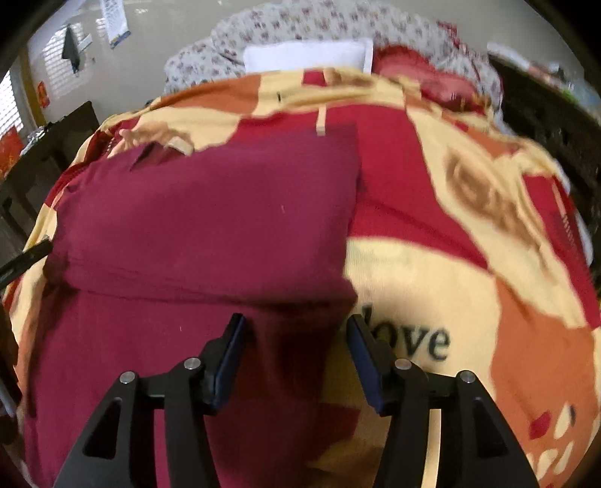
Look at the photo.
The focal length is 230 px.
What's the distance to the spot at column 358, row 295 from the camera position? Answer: 12.3 cm
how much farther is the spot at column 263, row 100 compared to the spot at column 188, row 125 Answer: 4.5 cm
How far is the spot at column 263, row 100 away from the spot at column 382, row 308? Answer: 39.5 cm
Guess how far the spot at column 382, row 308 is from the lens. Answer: 11.7 cm
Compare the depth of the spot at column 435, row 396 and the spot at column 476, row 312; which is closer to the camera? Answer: the spot at column 435, row 396
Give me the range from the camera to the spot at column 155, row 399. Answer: 5.9 cm
